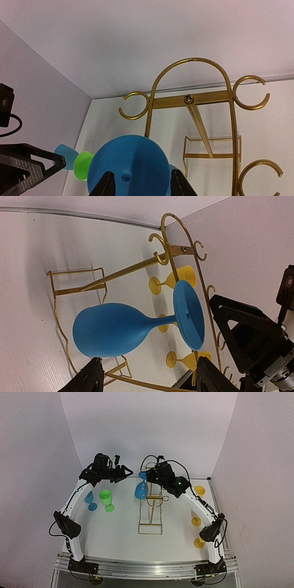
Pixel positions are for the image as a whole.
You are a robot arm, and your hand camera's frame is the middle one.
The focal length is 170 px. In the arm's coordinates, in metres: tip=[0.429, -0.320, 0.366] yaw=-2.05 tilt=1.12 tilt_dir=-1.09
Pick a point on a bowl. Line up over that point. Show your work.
Bowl: pixel (109, 330)
Where the gripper would land: (34, 340)
Error right in the picture ≈ 0.038 m
Error up in the picture ≈ 0.030 m
Picture right, in the arm's axes = (cos(yaw), sin(yaw)) = (cos(-2.05), sin(-2.05)) = (-0.461, -0.887)
Picture up, in the arm's axes = (-sin(yaw), cos(yaw)) = (0.887, -0.461)
Move = error right × picture right + error up × picture up = 0.038 × (-0.461, -0.887) + 0.030 × (0.887, -0.461) = (0.009, -0.048) m
New position = tip + move = (0.429, -0.320) + (0.009, -0.048) = (0.438, -0.368) m
Length of the move = √(0.009² + (-0.048)²) = 0.049 m
Lined up before the move (within 0.02 m)? 0.049 ≥ 0.02, so no
